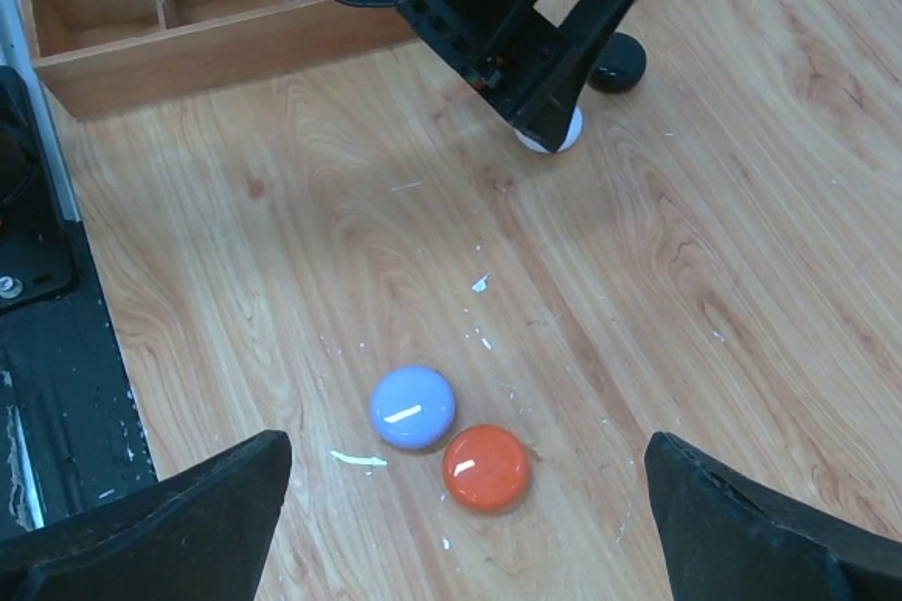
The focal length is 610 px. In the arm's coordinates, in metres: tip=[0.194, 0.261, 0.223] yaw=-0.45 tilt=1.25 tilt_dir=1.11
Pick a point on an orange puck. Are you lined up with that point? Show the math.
Orange puck: pixel (485, 465)
Where the gripper would land if lowered straight down: (460, 539)
Offset right in the image ≈ 0.013 m
Offset up in the image ≈ 0.038 m
Image right, in the arm's axes = (cos(yaw), sin(yaw)) = (cos(-0.45), sin(-0.45)) = (0.900, -0.435)
Image up, in the arm's axes = (-sin(yaw), cos(yaw)) = (0.435, 0.900)
Move = offset right × image right + offset up × image up = 0.013 × (0.900, -0.435) + 0.038 × (0.435, 0.900) = (0.028, 0.029) m
Target = tip + move = (0.194, 0.261) + (0.028, 0.029) = (0.222, 0.290) m
Length of the move = √(0.028² + 0.029²) = 0.040 m
Lined up (within 0.02 m)? 0.040 ≥ 0.02, so no
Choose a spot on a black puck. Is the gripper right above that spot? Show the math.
Black puck: pixel (623, 62)
Where the gripper would land if lowered straight down: (460, 539)
Offset right in the image ≈ 0.112 m
Offset up in the image ≈ 0.343 m
Image right, in the arm's axes = (cos(yaw), sin(yaw)) = (cos(-0.45), sin(-0.45)) = (0.900, -0.435)
Image up, in the arm's axes = (-sin(yaw), cos(yaw)) = (0.435, 0.900)
Move = offset right × image right + offset up × image up = 0.112 × (0.900, -0.435) + 0.343 × (0.435, 0.900) = (0.250, 0.260) m
Target = tip + move = (0.194, 0.261) + (0.250, 0.260) = (0.444, 0.521) m
Length of the move = √(0.250² + 0.260²) = 0.361 m
Lined up (within 0.02 m)? 0.361 ≥ 0.02, so no
